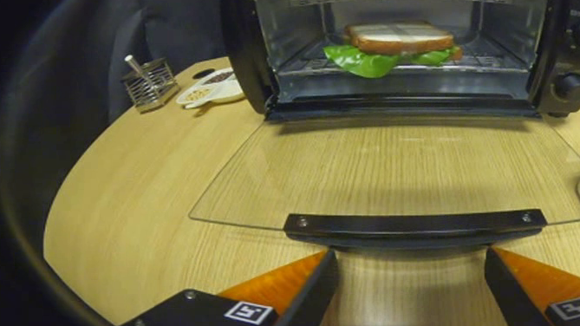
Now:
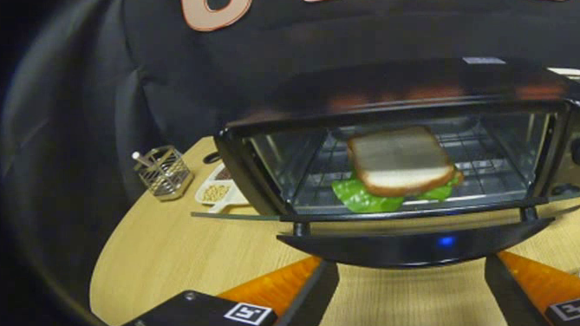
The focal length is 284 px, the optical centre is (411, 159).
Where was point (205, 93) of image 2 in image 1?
[206, 24]
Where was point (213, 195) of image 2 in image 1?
[195, 96]
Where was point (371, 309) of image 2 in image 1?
[342, 194]
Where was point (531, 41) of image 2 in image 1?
out of view
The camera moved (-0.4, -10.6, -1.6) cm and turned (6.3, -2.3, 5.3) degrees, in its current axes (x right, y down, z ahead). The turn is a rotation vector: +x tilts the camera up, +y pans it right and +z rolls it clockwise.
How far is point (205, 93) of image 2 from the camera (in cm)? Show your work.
Same point in image 1: (206, 24)
Lens distortion: too large to triangulate
Estimated depth ≈ 66.4 cm
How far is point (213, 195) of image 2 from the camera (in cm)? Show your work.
Same point in image 1: (195, 96)
Lens distortion: too large to triangulate
Estimated depth ≈ 40.5 cm
